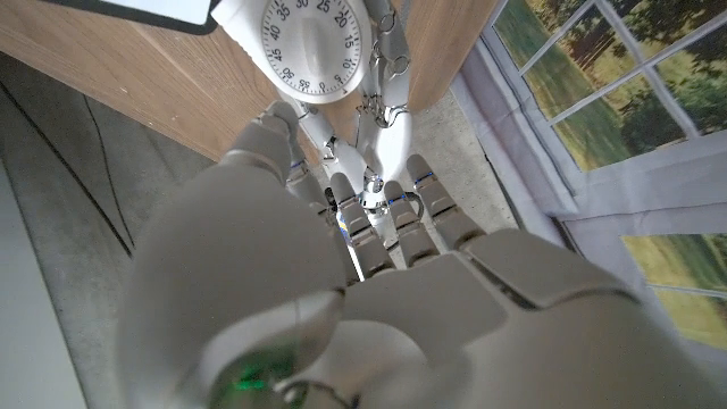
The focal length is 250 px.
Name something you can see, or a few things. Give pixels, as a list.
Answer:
- timer (312, 48)

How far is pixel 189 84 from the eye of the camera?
372 mm

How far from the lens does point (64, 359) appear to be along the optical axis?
951mm

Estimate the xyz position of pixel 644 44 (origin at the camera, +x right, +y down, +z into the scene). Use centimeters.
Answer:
(43.5, -23.1, 38.3)

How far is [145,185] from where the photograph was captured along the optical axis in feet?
3.213

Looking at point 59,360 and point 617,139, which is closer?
point 617,139

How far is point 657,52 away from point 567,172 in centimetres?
26.6

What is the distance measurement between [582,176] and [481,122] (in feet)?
1.079

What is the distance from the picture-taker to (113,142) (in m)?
0.987

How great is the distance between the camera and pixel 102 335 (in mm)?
967

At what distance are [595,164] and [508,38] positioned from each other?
322 millimetres

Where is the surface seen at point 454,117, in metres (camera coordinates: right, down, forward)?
(0.365, -0.322, 0.947)

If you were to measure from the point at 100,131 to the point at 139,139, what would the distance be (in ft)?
0.509

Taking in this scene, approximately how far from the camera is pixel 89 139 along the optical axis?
3.240 feet

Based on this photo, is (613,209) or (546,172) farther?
(546,172)

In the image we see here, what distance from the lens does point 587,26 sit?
436 millimetres

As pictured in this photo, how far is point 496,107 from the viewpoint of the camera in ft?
2.362

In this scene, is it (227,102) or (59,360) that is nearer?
(227,102)
